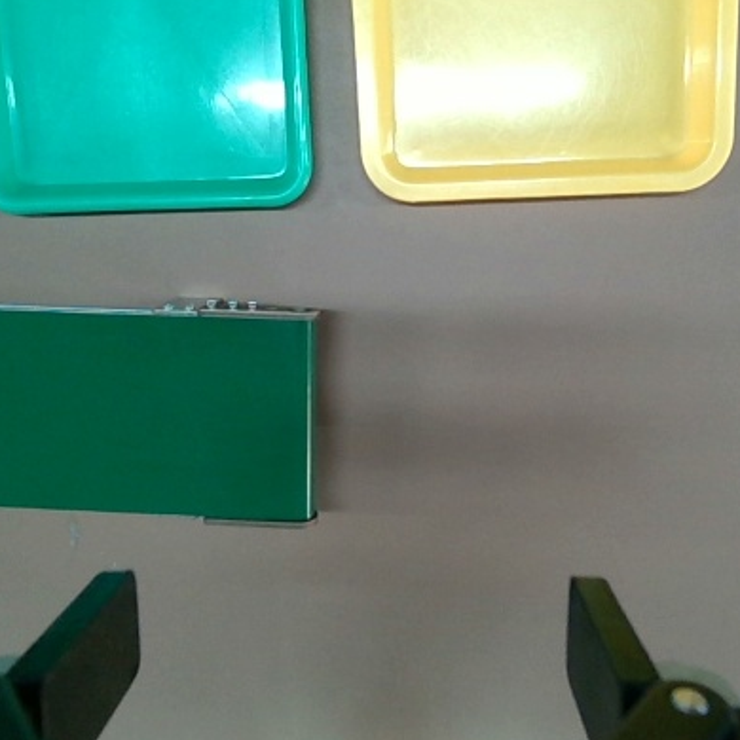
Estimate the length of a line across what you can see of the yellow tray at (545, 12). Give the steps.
Real span ≈ 26.5 cm
Edges: (355, 35), (735, 35)
Span in pixels = 735 - 355 = 380 px
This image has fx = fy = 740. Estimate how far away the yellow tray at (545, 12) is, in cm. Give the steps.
Distance = focal length · real span / span in pixels = 740 · 26.5 / 380 = 51.6 cm
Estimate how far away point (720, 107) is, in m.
0.52
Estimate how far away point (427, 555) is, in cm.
60.9
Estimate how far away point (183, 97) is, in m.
0.55
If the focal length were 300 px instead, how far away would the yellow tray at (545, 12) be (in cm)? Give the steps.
Distance = focal length · real span / span in pixels = 300 · 26.5 / 380 = 20.9 cm
